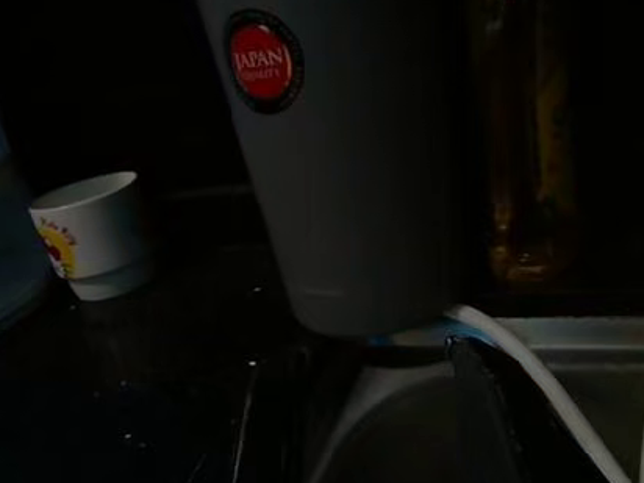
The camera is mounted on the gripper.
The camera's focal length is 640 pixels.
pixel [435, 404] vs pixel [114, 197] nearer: Pixel [435, 404]
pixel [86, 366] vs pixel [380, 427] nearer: Pixel [380, 427]
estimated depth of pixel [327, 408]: 331 mm
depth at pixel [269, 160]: 322 mm
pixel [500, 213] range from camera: 355 mm
